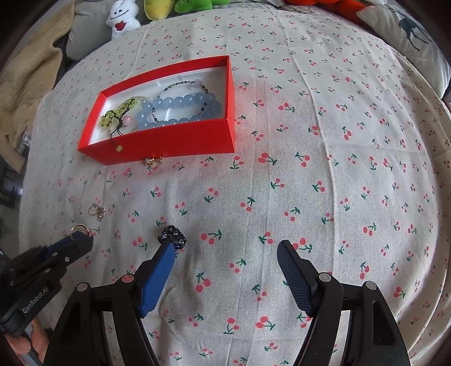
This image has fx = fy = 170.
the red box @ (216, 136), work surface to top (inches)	2.0
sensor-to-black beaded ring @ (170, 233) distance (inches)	5.8
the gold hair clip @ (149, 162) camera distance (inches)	7.0
